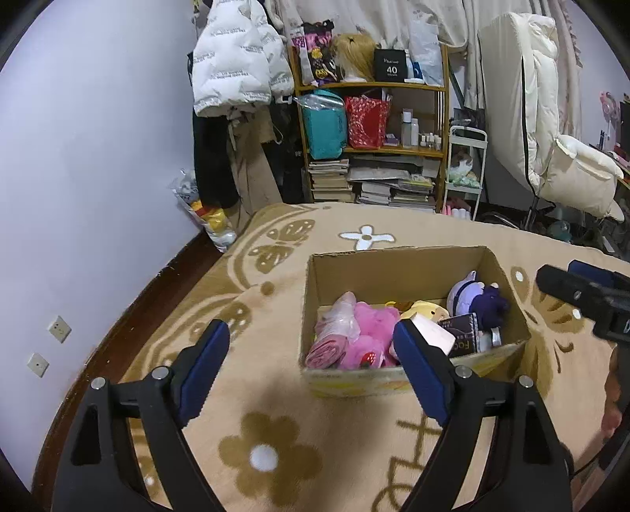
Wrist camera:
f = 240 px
> Which one is more distant from the lens: the white cart @ (465, 169) or the purple plush doll @ (484, 301)?
white cart
> How much farther from the camera is the white puffer jacket @ (236, 55) than the pink plush @ (370, 335) (cm)?
36.3
> Identify whichever of the wooden shelf @ (395, 151) and the open cardboard box @ (394, 272) lies farther from the camera.
wooden shelf
> Is pixel (392, 432) or pixel (150, 101) the nearer one?
pixel (392, 432)
> Tell me if the tan flower-patterned blanket @ (276, 433) is nearer to the camera than 54 centimetres.
yes
